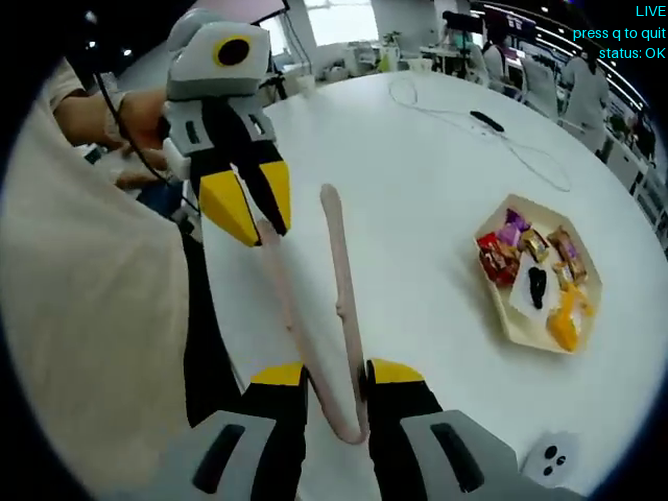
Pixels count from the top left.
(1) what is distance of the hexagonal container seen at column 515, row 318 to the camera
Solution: about 16.1 cm
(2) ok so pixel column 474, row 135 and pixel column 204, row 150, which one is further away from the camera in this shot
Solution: pixel column 474, row 135
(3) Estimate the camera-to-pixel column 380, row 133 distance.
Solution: about 40.0 cm
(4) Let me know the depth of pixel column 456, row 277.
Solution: about 21.3 cm
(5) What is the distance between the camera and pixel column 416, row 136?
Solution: about 37.5 cm
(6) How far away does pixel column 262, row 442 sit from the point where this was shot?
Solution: about 4.4 cm
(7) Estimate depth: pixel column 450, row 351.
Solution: about 17.5 cm
